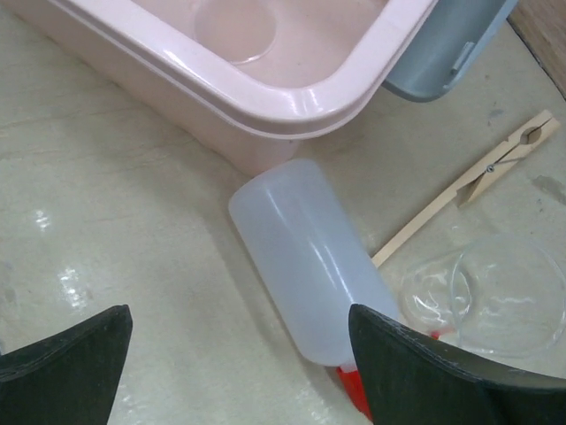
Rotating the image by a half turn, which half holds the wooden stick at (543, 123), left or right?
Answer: Left
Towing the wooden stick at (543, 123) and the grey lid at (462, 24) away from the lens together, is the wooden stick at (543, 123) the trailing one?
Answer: No
